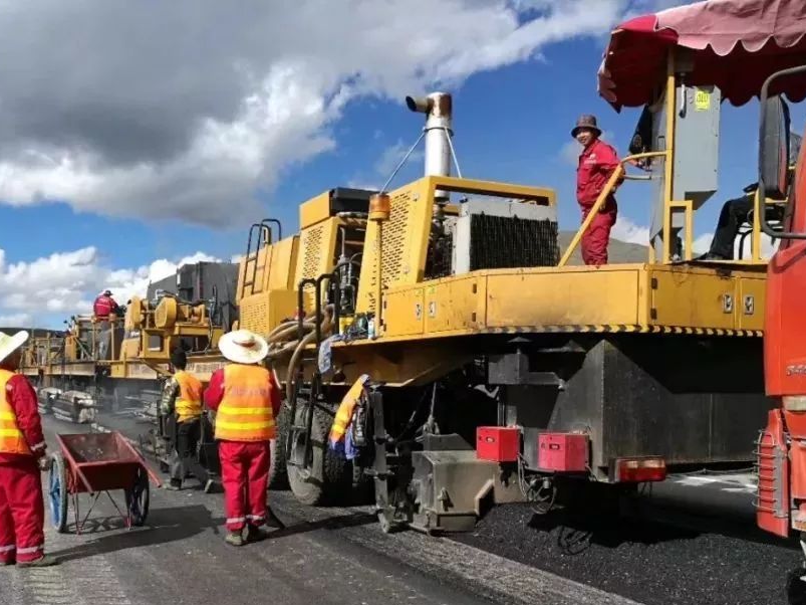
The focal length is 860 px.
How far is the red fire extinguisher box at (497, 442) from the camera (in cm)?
556.2
